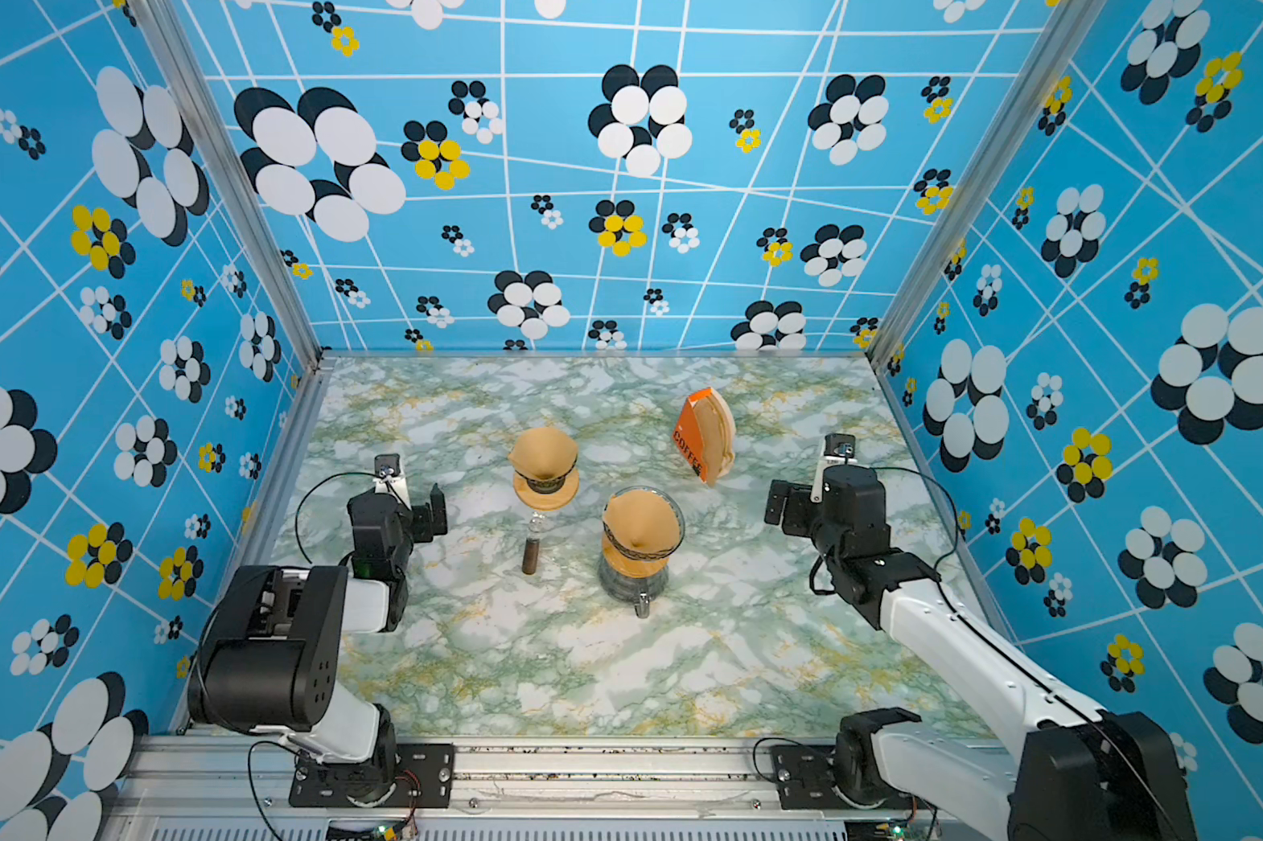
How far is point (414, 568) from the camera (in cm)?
93.6
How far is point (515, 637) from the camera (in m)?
0.870
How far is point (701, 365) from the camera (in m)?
1.213
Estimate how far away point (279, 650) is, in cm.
47.0
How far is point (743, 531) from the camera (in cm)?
97.4
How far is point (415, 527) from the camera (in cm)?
86.5
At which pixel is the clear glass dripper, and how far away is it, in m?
(644, 523), 0.829 m
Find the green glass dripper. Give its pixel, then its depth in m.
(539, 486), 0.898 m
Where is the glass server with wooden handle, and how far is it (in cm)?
(531, 549), 87.8 cm
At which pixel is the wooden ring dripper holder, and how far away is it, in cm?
(557, 500), 88.0 cm
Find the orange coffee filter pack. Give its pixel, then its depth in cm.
(705, 424), 102.3 cm
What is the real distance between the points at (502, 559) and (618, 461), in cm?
27.4
